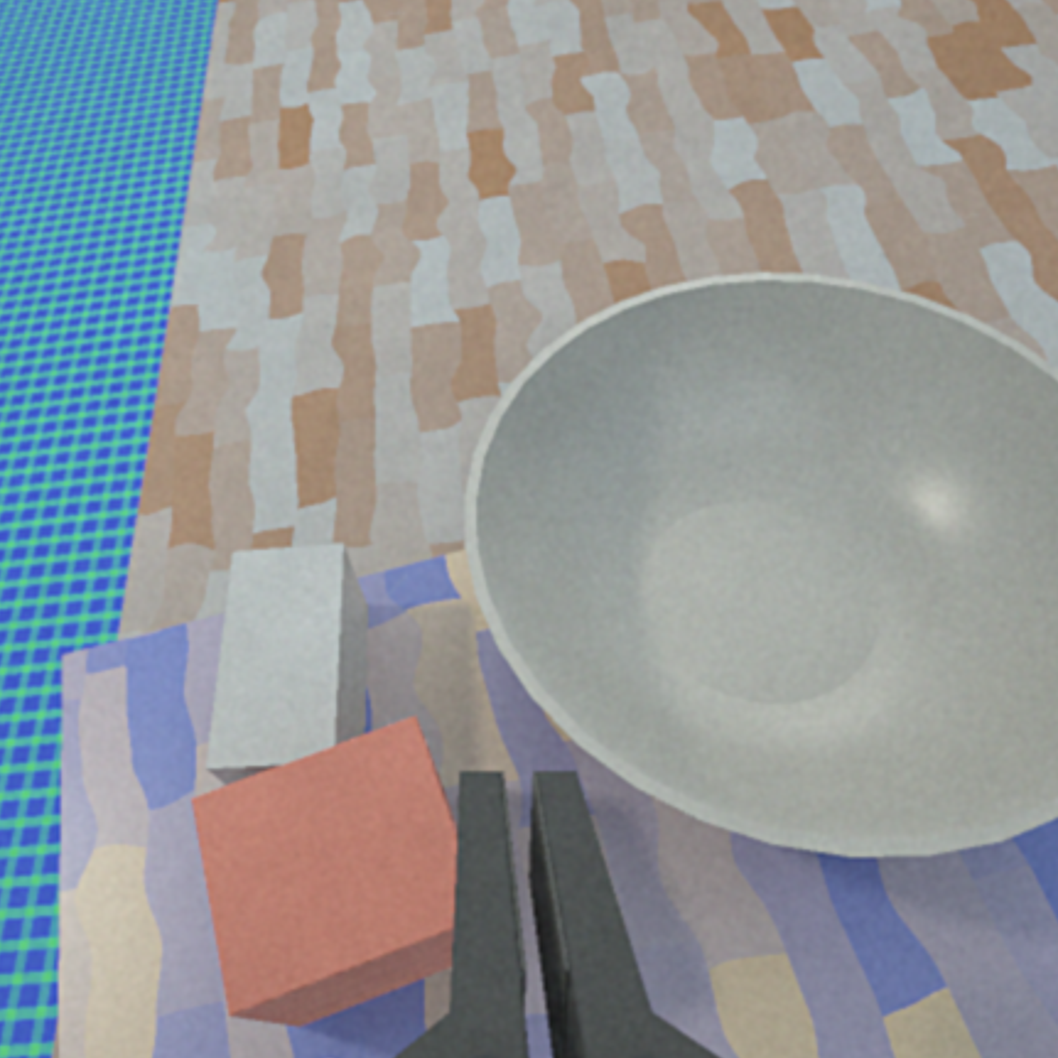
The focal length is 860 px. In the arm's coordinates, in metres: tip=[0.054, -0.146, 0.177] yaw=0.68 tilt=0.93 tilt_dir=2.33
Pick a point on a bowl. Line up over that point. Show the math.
Bowl: pixel (828, 565)
Where the gripper would land if lowered straight down: (530, 917)
Gap right in the image ≈ 0.095 m
Gap up in the image ≈ 0.095 m
Image right, in the arm's axes = (cos(yaw), sin(yaw)) = (cos(0.68), sin(0.68)) = (0.778, 0.629)
Image up, in the arm's axes = (-sin(yaw), cos(yaw)) = (-0.629, 0.778)
Move = gap right × image right + gap up × image up = 0.095 × (0.778, 0.629) + 0.095 × (-0.629, 0.778) = (0.014, 0.134) m
New position = tip + move = (0.054, -0.146) + (0.014, 0.134) = (0.068, -0.012) m
Distance to move = √(0.014² + 0.134²) = 0.135 m
Already lined up (within 0.02 m)? 0.135 ≥ 0.02, so no
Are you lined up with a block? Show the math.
Block: pixel (330, 877)
Where the gripper would land if lowered straight down: (530, 917)
Gap right in the image ≈ -0.040 m
Gap up in the image ≈ 0.001 m
Image right, in the arm's axes = (cos(yaw), sin(yaw)) = (cos(0.68), sin(0.68)) = (0.778, 0.629)
Image up, in the arm's axes = (-sin(yaw), cos(yaw)) = (-0.629, 0.778)
Move = gap right × image right + gap up × image up = -0.040 × (0.778, 0.629) + 0.001 × (-0.629, 0.778) = (-0.032, -0.024) m
New position = tip + move = (0.054, -0.146) + (-0.032, -0.024) = (0.022, -0.170) m
Distance to move = √((-0.032)² + (-0.024)²) = 0.040 m
Lined up (within 0.02 m)? 0.040 ≥ 0.02, so no
